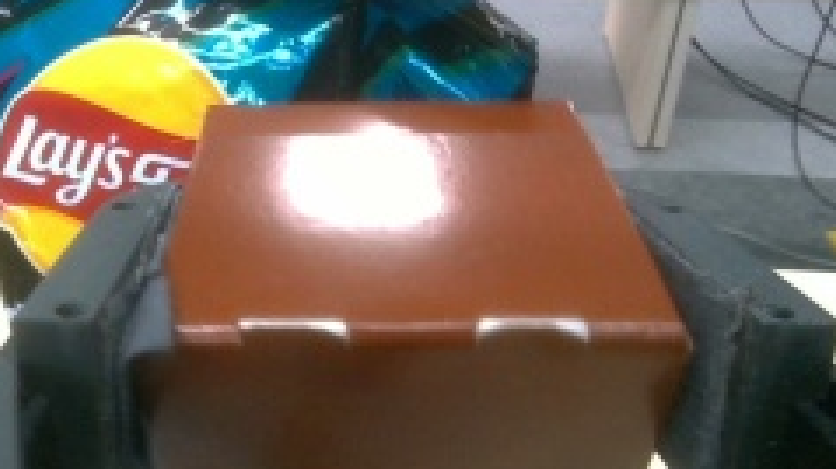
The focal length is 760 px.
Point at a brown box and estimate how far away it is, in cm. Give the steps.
Pixel: (407, 393)
Endpoints: (173, 355), (683, 355)
Size in pixels = 683 - 173 = 510 px
True size ≈ 5.1 cm
Distance = focal length · true size / size in pixels = 760 · 5.1 / 510 = 7.6 cm
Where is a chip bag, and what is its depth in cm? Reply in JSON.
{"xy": [124, 26], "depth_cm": 15.4}
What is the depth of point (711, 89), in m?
1.71
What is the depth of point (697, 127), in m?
1.58
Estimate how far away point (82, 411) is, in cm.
7.1
